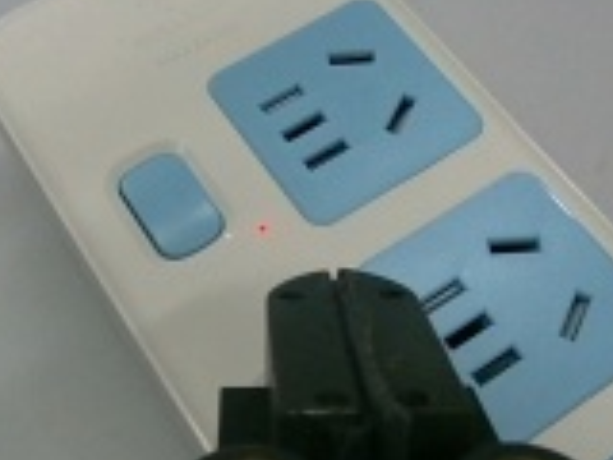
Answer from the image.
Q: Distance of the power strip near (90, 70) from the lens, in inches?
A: The power strip near (90, 70) sits about 5.6 in away.
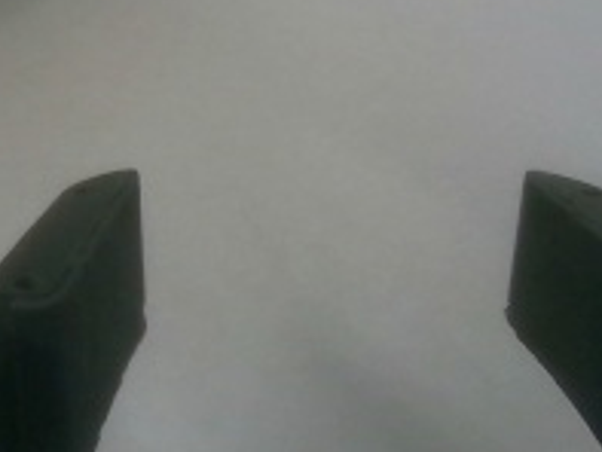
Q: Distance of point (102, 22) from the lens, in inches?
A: Point (102, 22) sits about 8.7 in away.
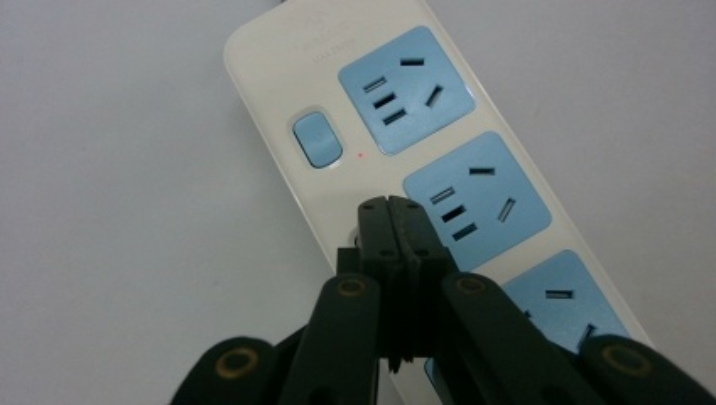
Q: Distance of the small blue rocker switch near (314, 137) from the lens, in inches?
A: The small blue rocker switch near (314, 137) sits about 4.7 in away.
